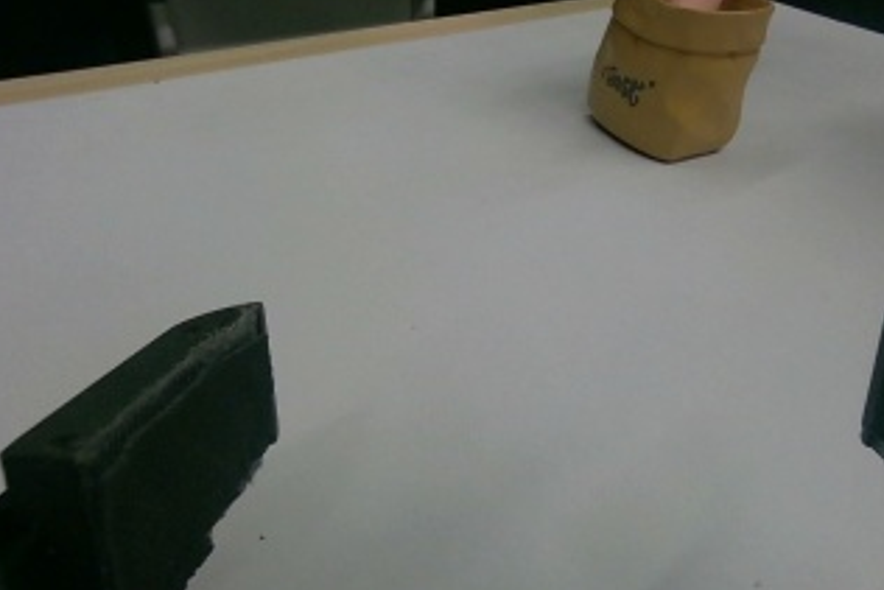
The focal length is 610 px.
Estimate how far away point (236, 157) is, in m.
0.285
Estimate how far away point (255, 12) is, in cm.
160.4
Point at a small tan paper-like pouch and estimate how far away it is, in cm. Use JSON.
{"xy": [678, 54], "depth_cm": 28.6}
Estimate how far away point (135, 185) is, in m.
0.259
